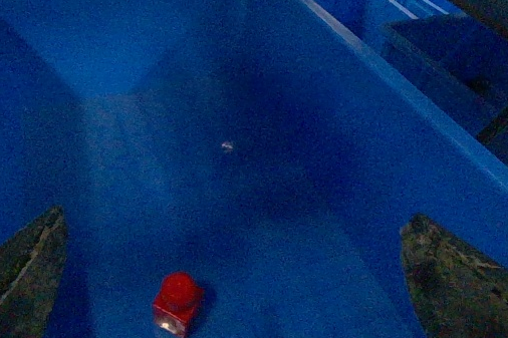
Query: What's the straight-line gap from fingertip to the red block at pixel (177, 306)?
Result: 8.9 inches
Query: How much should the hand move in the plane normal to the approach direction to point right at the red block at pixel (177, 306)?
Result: 1.1 inches to the left / 7.6 inches down
